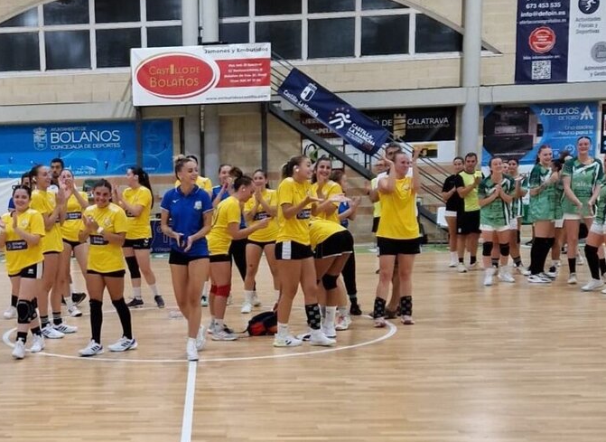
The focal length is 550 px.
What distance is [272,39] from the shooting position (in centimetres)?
1229

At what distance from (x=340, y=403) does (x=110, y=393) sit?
1.69 meters

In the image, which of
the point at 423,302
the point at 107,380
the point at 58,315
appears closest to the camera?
the point at 107,380

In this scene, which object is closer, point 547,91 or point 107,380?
point 107,380

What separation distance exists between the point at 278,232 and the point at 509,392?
2.27 metres

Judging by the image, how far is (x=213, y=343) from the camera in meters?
5.35

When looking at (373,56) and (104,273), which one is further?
(373,56)

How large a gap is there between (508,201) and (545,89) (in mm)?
5155

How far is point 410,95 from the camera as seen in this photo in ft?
39.4

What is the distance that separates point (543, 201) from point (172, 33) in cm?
872

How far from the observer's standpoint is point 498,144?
12400 mm

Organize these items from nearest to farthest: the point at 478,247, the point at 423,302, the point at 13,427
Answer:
the point at 13,427
the point at 423,302
the point at 478,247

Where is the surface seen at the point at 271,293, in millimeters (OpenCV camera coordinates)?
(-434, 977, 7575)

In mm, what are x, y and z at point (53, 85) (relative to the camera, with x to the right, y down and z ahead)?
(-5724, -3112, 12368)

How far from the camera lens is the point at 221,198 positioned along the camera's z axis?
675cm

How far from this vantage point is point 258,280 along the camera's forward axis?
28.0 ft

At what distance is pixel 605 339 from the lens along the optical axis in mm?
5356

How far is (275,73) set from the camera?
12.2 m

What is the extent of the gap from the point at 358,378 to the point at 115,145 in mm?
9958

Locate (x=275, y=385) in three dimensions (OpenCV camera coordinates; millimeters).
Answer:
(-208, 1239, 4250)

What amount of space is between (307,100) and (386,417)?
8.78 metres

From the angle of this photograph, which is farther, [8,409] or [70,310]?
[70,310]

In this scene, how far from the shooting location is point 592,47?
11941 mm
